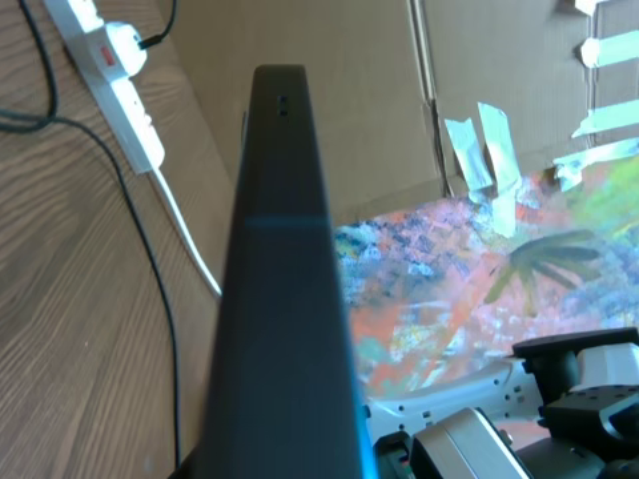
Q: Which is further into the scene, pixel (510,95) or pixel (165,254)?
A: pixel (510,95)
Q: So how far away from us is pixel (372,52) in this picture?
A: 82.0 centimetres
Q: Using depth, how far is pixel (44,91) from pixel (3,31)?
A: 5.0 centimetres
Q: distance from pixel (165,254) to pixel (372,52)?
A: 56.4 centimetres
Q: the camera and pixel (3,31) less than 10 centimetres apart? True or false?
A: false
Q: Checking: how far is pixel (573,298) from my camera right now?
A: 115.7 centimetres
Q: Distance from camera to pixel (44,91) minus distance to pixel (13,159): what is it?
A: 5.6 centimetres
